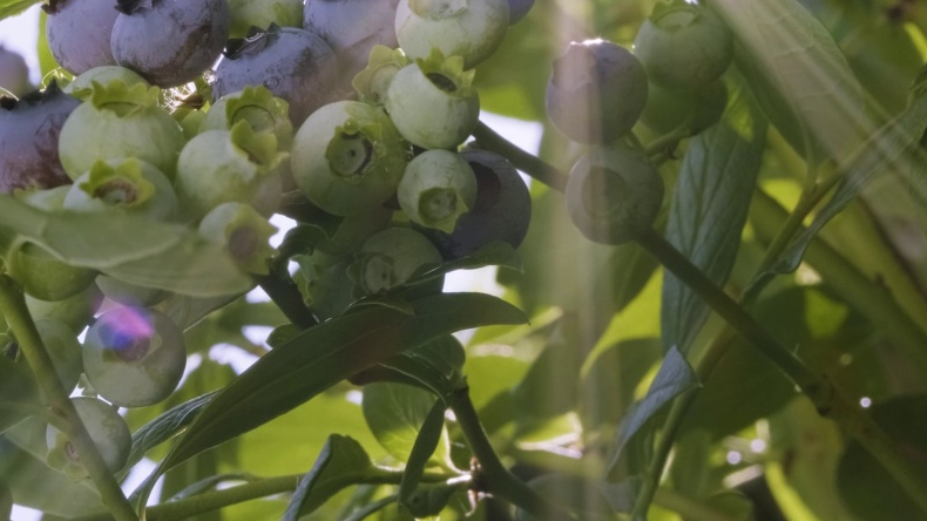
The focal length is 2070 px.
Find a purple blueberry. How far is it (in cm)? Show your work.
Pixel: (282, 69)
Endpoints: (221, 60), (339, 78)
Size in pixels = sqrt((339 - 221)^2 + (78 - 60)^2) = 119 px
Real size ≈ 1.4 cm
Depth = focal length * real size / size in pixels = 2070 * 1.4 / 119 = 24.4 cm
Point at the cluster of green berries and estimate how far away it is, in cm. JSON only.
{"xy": [269, 134], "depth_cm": 22.0}
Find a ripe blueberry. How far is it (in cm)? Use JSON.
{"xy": [87, 15], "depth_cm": 24.8}
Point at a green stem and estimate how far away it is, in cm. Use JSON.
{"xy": [196, 505], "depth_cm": 26.2}
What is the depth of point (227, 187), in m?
0.217
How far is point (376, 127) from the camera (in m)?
0.228
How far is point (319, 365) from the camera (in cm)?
23.4
